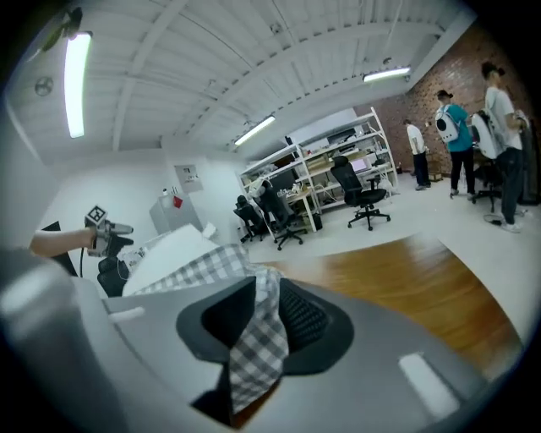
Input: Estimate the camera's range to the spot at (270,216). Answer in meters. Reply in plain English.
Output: 1.77 m, roughly.
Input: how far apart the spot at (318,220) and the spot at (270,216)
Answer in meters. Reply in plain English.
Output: Just about 0.68 m.
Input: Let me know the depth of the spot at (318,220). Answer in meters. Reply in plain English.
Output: Somewhere near 1.73 m.
